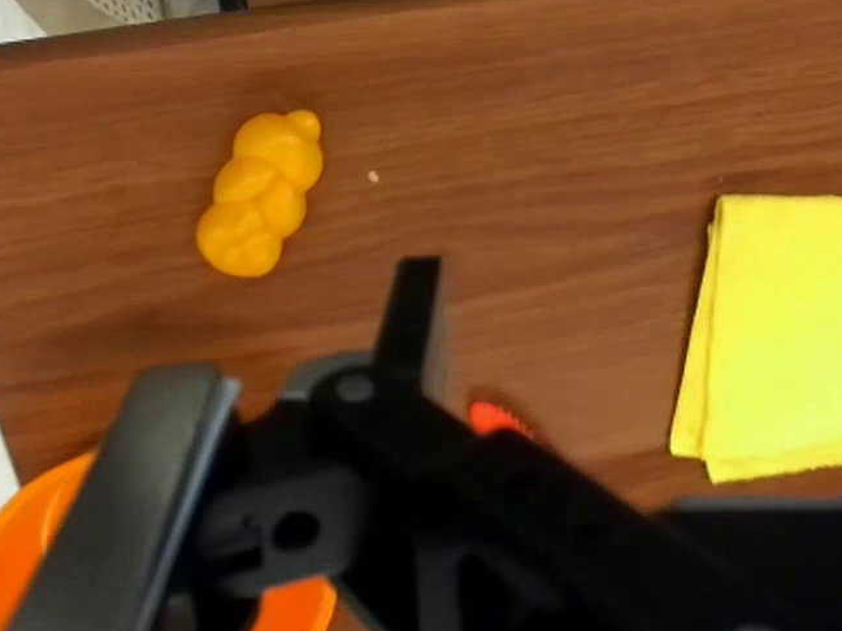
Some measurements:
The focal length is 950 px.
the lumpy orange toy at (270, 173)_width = 1.6 in
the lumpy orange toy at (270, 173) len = 3.1 in
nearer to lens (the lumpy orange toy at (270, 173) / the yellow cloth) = the lumpy orange toy
